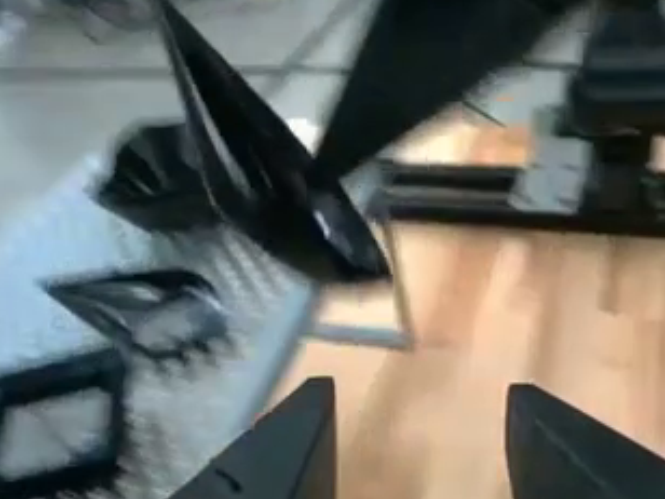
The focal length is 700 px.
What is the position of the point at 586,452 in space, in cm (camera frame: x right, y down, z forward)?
(2.9, 2.3, 7.7)

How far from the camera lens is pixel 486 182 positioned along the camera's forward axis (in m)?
0.653

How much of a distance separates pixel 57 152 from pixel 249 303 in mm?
2829

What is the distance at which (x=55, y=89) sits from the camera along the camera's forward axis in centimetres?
352.5

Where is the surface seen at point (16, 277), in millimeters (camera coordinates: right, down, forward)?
(-185, 17, 418)

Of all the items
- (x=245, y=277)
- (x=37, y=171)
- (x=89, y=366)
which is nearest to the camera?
(x=89, y=366)

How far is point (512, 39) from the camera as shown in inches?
6.66

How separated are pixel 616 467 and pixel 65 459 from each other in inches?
9.72

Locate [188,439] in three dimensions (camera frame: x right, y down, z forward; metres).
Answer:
(-0.060, 0.080, 0.293)

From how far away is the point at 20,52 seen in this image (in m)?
4.058

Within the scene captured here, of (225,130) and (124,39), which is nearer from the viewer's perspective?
(225,130)

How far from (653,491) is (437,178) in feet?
2.027

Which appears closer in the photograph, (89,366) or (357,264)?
(357,264)

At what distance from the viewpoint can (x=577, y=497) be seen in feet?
0.246

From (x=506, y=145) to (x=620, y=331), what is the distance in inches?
10.89

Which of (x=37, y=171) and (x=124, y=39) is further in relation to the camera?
(x=124, y=39)

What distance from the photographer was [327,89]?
2941 millimetres

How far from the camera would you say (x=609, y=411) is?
441 millimetres

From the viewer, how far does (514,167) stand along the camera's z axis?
0.659m

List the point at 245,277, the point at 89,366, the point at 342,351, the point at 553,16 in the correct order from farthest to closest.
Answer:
the point at 342,351, the point at 245,277, the point at 89,366, the point at 553,16

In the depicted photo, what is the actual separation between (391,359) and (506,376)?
0.086 m

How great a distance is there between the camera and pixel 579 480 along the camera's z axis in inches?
2.92

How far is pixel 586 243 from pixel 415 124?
1.458ft
